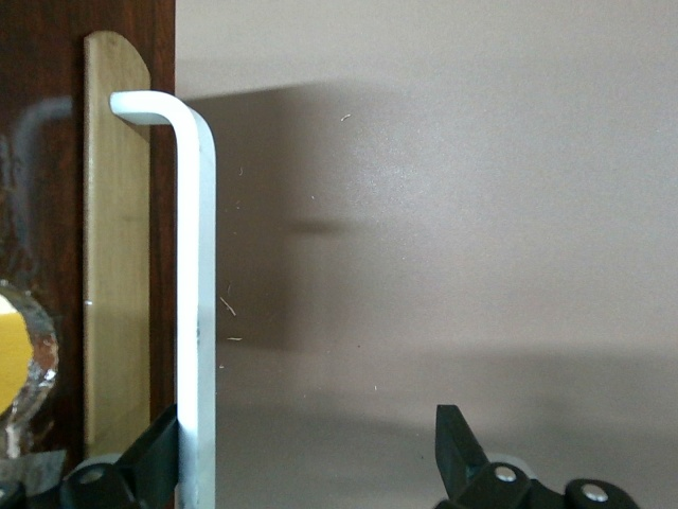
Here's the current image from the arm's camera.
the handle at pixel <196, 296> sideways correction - Left 3 centimetres.
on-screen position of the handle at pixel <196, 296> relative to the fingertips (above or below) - Above.
